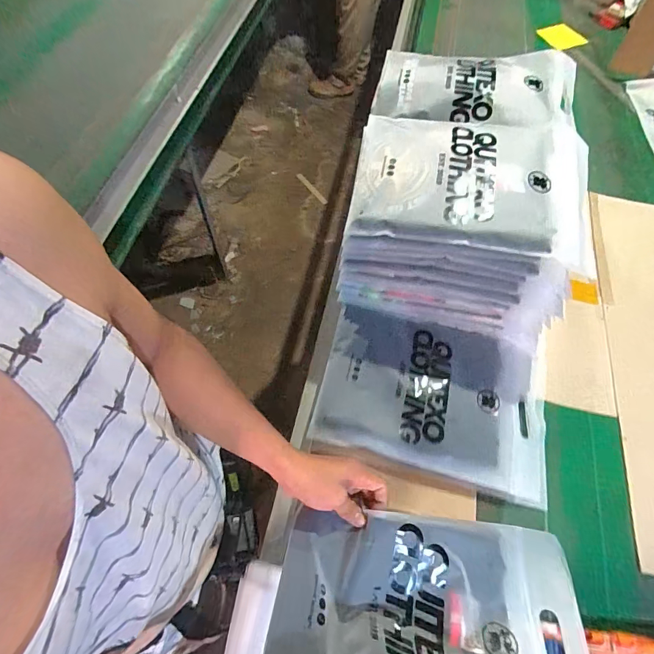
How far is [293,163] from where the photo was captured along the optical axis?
81.80 inches

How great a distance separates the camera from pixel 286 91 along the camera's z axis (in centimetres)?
229.0

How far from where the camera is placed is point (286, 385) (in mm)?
1608

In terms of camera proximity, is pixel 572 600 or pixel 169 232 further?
pixel 169 232

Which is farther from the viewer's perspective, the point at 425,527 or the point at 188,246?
the point at 188,246

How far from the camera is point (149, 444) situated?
12.37 inches

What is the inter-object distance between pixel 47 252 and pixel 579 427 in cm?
74.5

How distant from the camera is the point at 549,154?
58.0cm

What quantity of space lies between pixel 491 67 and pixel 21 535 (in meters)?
0.903

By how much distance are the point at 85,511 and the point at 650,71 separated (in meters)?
1.824

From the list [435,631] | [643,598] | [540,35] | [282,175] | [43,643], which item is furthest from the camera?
[282,175]

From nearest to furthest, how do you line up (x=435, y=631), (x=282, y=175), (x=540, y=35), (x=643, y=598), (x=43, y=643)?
(x=43, y=643) → (x=435, y=631) → (x=643, y=598) → (x=540, y=35) → (x=282, y=175)

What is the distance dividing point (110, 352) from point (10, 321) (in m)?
0.067

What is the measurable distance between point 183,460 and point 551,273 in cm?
53.3

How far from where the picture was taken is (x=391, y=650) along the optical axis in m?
0.392

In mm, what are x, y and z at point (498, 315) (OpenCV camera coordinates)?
(278, -19, 625)

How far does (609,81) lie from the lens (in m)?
1.184

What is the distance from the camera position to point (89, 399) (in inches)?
9.78

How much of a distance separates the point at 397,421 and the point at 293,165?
183.1cm

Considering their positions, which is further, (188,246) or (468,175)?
(188,246)

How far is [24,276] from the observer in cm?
21.3

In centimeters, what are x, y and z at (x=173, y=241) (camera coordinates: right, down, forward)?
(-65.7, -36.5, 164.5)

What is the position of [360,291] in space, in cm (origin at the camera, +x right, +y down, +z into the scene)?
(5.7, -6.1, 66.0)
